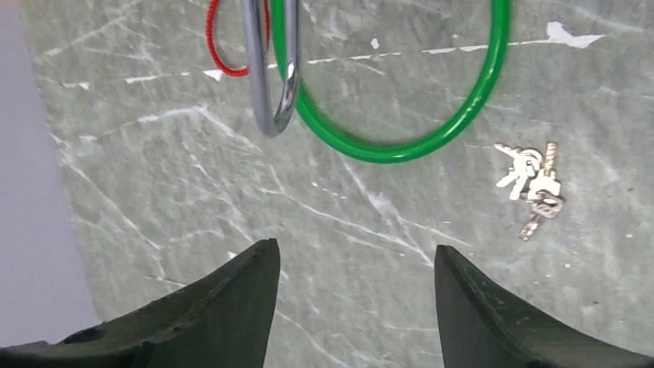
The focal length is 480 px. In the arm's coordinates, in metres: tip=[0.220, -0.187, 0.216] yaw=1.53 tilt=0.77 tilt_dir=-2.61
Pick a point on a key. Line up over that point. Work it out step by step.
Key: pixel (527, 158)
Spot straight below the gripper: (509, 155)
Error right in the picture: about 0.012 m
Error up in the picture: about -0.002 m
Picture right, in the arm's axes = (cos(yaw), sin(yaw)) = (cos(1.53), sin(1.53)) = (0.041, 0.999)
Picture up, in the arm's axes = (-sin(yaw), cos(yaw)) = (-0.999, 0.041)
Move = error right * picture right + error up * picture up = 0.012 * (0.041, 0.999) + (-0.002) * (-0.999, 0.041) = (0.002, 0.012) m
Goal = tip + move = (0.220, -0.187) + (0.002, 0.012) = (0.222, -0.175) m
Length of the move = sqrt(0.002^2 + 0.012^2) = 0.012 m
Already lined up (within 0.02 m)? 0.012 < 0.02, so yes
